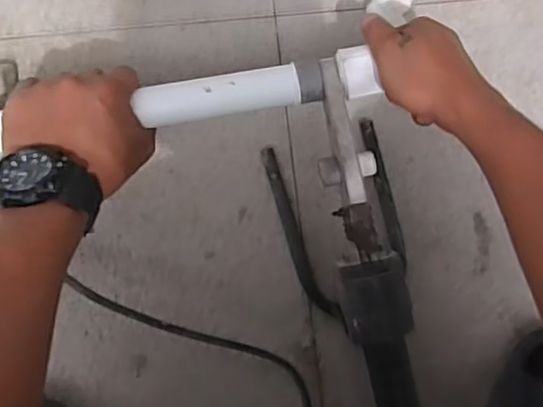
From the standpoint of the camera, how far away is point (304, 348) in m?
0.615

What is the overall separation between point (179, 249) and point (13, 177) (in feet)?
0.644

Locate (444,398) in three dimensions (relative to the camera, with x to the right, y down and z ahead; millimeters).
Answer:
(173, 190, 620)

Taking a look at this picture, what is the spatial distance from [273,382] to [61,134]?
313 mm

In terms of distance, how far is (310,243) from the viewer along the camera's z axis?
23.81 inches

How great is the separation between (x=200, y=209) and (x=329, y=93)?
18.7cm

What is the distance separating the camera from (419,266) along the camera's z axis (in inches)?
24.30

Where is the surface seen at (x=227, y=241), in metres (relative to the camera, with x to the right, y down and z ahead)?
(-0.039, 0.033, 0.605)

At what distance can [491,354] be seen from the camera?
618mm

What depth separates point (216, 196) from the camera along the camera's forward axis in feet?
1.985

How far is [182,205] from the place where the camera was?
60.4cm

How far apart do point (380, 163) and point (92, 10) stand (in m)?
0.306

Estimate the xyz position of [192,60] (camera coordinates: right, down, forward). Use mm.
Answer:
(-73, -138, 594)

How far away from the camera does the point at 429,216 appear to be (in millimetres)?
613

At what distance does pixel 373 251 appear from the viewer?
18.69 inches

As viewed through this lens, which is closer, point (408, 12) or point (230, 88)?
point (230, 88)

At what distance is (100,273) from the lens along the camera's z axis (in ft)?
1.988

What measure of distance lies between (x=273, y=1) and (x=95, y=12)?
0.165m

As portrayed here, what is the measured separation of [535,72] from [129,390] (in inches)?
19.99

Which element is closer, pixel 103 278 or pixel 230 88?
pixel 230 88
